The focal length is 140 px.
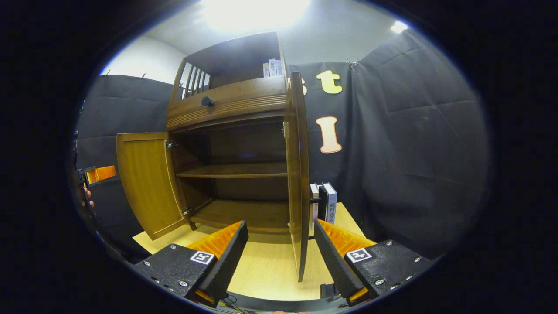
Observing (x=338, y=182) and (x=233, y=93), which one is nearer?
(x=233, y=93)

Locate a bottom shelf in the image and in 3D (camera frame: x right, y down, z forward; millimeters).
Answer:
(244, 216), at (-178, 314, 629)

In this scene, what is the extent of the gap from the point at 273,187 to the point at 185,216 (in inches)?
21.69

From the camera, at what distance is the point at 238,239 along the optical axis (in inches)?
4.38

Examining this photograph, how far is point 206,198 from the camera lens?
0.763 metres

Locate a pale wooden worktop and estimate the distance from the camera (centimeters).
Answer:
[270,266], 37.3 centimeters

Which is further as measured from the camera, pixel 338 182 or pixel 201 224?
pixel 338 182

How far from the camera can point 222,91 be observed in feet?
1.396

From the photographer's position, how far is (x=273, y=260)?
406 millimetres

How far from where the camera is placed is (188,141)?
62.5 centimetres

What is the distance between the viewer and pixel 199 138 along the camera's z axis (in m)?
0.728

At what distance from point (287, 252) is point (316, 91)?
4.047ft

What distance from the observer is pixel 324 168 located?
1.029m

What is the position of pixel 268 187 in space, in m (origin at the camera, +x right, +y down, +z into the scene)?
(-0.071, 0.188, 0.832)

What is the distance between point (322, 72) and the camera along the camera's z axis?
970 millimetres

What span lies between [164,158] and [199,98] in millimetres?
335

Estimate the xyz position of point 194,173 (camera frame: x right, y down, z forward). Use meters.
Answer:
(-0.377, 0.064, 0.527)

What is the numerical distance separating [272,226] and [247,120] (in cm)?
49.6

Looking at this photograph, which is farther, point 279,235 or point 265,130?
point 265,130
